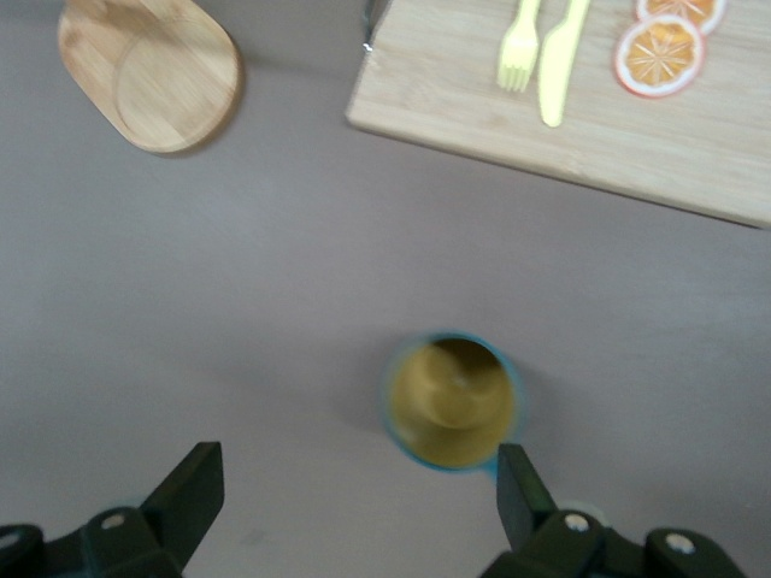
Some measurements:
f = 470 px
The cutting board at [157, 65] lies at roughly 436 mm from the camera.
Measured left/right from the fingertips, the cutting board at [157, 65] sits 209 mm left.
In image space, the end effector points at the cutting board at [157, 65] after moving up.
